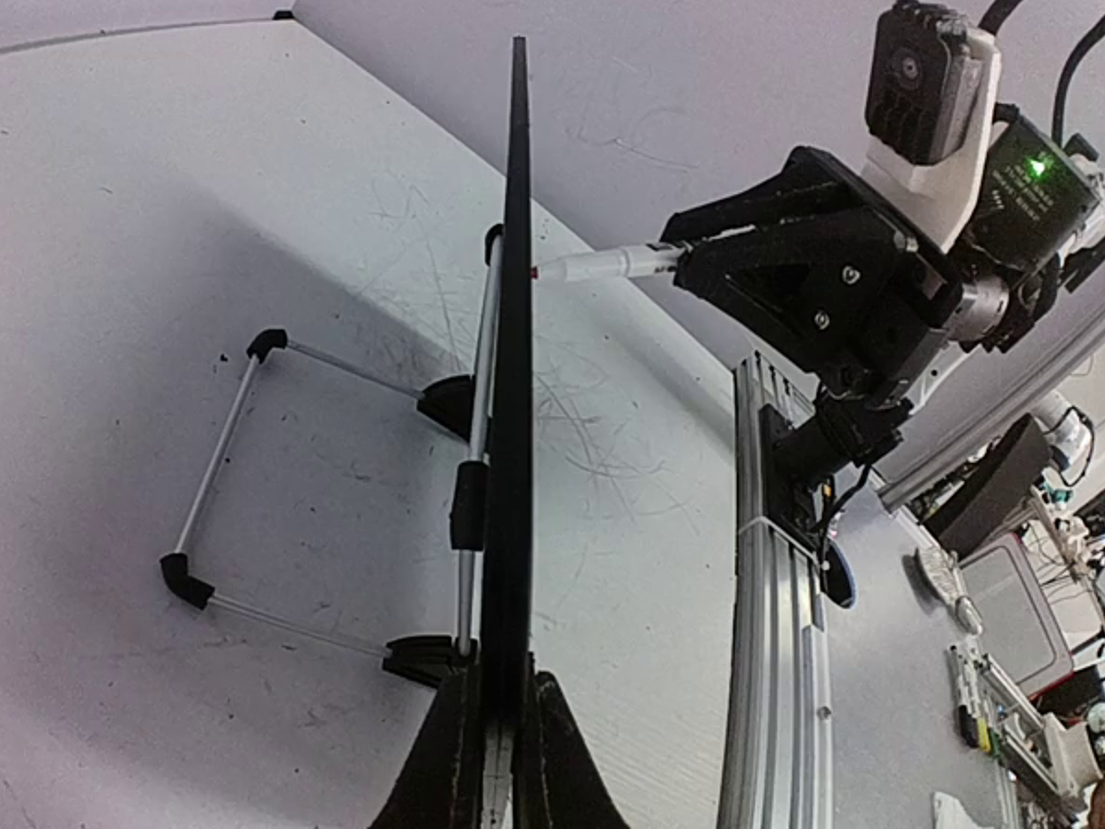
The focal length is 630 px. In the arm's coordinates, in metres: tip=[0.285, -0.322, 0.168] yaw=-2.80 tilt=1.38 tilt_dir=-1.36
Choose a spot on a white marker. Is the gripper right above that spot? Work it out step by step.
White marker: at (650, 259)
Going straight down, the gripper lands at: (256, 810)
Offset right in the picture ≈ 0.036 m
Offset up in the picture ≈ 0.133 m
Picture right, in the arm's axes = (cos(yaw), sin(yaw)) = (cos(-2.80), sin(-2.80)) = (-0.942, -0.335)
Picture up, in the arm's axes = (-sin(yaw), cos(yaw)) = (0.335, -0.942)
Move = offset right × picture right + offset up × picture up = 0.036 × (-0.942, -0.335) + 0.133 × (0.335, -0.942) = (0.011, -0.137) m
Target = tip + move = (0.285, -0.322) + (0.011, -0.137) = (0.296, -0.459) m
Length of the move = √(0.011² + (-0.137)²) = 0.137 m
Lined up (within 0.02 m)? 0.137 ≥ 0.02, so no
